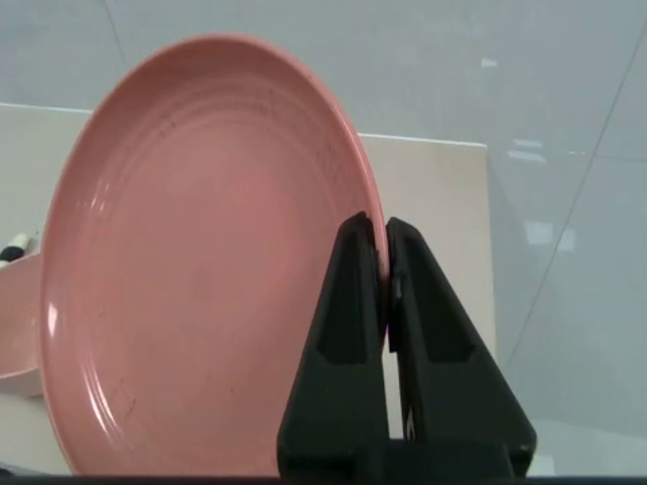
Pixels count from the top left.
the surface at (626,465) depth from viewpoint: 1003 millimeters
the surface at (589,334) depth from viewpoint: 915 millimeters
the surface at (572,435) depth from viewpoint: 1132 millimeters
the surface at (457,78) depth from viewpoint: 638 millimeters
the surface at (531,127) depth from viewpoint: 653 millimeters
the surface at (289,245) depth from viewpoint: 149 millimeters
